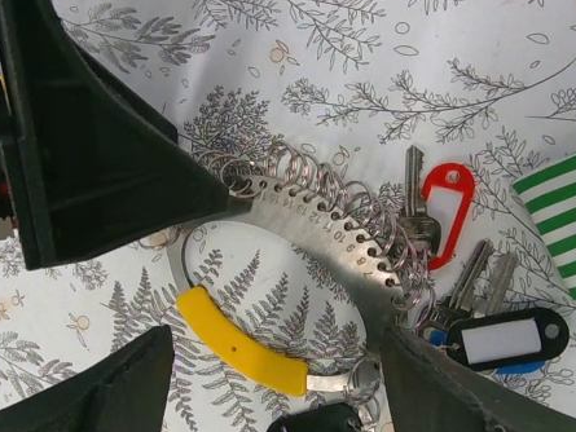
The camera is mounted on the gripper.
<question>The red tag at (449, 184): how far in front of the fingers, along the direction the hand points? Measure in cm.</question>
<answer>9.3 cm</answer>
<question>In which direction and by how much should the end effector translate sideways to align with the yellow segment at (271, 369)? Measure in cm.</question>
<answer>left 0.4 cm</answer>
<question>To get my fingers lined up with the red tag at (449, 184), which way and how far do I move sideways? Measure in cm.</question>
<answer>right 7.5 cm</answer>
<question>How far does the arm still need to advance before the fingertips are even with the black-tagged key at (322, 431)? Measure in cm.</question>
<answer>1.4 cm</answer>
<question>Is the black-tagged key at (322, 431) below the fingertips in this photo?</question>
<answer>yes</answer>
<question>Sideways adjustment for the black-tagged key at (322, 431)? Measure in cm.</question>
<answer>right 2.0 cm</answer>
